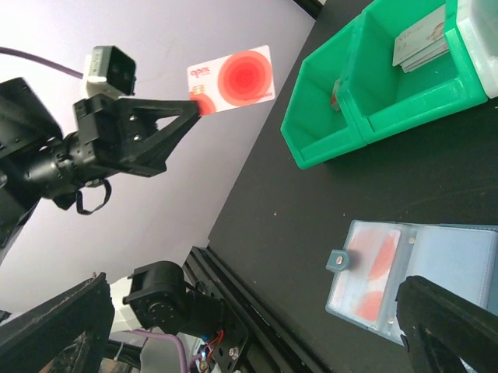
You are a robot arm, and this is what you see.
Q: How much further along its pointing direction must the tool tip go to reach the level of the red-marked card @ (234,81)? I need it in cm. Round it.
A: 23 cm
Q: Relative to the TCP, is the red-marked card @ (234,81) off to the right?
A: nope
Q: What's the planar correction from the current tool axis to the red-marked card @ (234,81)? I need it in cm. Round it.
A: 2 cm to the left and 4 cm up
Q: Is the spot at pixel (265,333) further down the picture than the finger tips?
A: yep
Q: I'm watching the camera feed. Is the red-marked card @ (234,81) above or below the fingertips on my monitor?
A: above
